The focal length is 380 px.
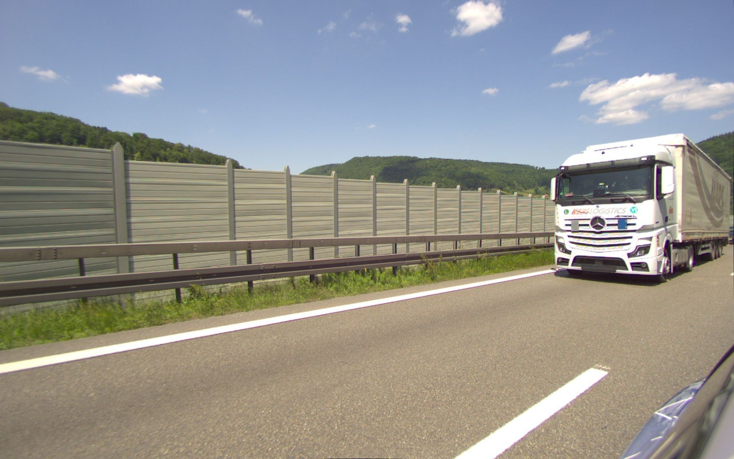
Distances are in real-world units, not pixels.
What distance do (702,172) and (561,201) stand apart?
19.9ft

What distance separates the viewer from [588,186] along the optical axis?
11.7 m

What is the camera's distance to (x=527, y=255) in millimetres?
13684

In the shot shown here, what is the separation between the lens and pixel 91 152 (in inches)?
366

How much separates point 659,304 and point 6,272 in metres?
13.3

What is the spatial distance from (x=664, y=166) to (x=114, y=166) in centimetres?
1387

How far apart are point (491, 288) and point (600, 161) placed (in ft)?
16.2

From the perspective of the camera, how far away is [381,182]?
51.8 ft

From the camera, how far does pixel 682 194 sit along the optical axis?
1111 centimetres

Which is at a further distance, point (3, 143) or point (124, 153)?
point (124, 153)

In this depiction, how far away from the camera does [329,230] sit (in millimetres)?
14172

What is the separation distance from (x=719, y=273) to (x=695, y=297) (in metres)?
5.30

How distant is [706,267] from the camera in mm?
13003

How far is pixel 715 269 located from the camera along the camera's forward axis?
12.5 metres

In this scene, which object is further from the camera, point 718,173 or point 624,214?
point 718,173

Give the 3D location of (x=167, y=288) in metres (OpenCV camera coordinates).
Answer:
(-3.17, 0.99, 6.20)

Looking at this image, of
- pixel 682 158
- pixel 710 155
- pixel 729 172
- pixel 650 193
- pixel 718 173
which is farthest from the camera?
pixel 729 172

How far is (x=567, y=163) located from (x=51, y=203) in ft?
44.3

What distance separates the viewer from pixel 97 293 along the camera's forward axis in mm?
5612

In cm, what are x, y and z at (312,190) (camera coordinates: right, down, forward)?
(-177, -120, 1364)

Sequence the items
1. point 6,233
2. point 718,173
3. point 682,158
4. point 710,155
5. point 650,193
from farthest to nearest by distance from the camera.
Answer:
point 718,173 → point 710,155 → point 682,158 → point 650,193 → point 6,233

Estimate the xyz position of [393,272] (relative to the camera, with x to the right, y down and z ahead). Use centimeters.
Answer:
(82, 119, 990)

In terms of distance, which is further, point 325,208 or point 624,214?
point 325,208
